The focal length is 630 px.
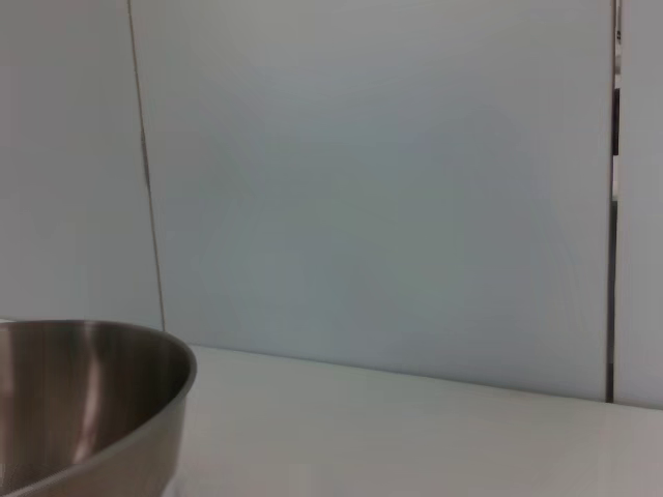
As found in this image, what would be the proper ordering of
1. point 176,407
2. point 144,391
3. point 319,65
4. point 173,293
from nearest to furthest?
point 176,407 → point 144,391 → point 319,65 → point 173,293

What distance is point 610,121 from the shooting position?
40.1cm

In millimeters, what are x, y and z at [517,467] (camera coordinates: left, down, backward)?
(-101, 123, -357)

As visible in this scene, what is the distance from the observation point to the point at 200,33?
0.534 m

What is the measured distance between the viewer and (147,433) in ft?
0.673

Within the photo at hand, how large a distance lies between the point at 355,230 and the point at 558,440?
0.214 m

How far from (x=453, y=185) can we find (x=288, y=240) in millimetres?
154

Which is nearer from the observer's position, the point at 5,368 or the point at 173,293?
the point at 5,368

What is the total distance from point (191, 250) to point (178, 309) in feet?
0.212

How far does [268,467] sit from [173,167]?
1.031ft

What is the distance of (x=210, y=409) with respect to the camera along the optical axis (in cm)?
45.5

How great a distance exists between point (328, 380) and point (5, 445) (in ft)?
0.788

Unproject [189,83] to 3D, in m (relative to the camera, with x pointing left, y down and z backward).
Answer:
(0.131, -0.146, -0.551)

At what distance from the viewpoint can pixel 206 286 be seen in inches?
23.32

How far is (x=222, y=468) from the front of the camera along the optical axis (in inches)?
14.60

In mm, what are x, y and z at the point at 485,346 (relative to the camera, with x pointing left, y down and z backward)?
(-111, 73, -474)

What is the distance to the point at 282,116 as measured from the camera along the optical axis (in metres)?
0.513

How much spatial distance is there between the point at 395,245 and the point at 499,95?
0.445 feet

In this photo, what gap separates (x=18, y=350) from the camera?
0.342 meters

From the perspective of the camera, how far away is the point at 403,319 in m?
0.501

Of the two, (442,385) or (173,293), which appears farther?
(173,293)

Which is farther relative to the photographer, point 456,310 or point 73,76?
point 73,76

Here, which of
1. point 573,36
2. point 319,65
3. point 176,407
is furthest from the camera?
point 319,65
